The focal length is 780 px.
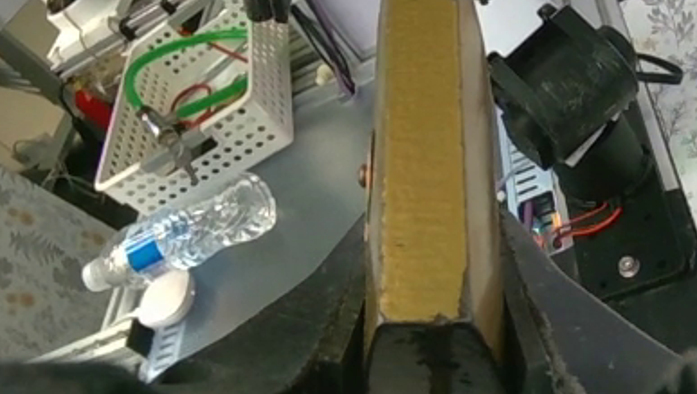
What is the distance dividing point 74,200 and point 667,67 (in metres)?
2.402

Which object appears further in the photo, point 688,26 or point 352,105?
point 352,105

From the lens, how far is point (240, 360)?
0.081 meters

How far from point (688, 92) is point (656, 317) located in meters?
0.188

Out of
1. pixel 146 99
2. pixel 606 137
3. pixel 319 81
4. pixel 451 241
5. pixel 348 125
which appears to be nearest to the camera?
pixel 451 241

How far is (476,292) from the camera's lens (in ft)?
0.251

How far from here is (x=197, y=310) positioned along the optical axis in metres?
0.760

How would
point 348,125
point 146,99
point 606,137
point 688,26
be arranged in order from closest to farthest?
point 606,137 → point 688,26 → point 348,125 → point 146,99

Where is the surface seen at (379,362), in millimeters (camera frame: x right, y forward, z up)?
(3, 81, -17)

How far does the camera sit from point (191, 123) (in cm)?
95.0

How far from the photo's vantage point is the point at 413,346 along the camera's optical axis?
0.078m

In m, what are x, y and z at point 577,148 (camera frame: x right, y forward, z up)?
(0.143, 0.475, 0.030)

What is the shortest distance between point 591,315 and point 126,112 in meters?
0.914

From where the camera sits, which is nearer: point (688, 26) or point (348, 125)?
point (688, 26)

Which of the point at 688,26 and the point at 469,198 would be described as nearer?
the point at 469,198

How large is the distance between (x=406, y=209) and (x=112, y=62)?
1416 mm

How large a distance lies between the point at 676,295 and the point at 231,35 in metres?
0.687

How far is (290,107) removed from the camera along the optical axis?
870mm

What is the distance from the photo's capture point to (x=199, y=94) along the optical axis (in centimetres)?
102.3

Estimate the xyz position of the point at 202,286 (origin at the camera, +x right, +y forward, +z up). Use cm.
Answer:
(-13.7, 77.9, -8.5)

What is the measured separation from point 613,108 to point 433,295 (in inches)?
16.44

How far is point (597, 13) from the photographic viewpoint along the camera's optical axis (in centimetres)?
67.1

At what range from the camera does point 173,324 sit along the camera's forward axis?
766 mm
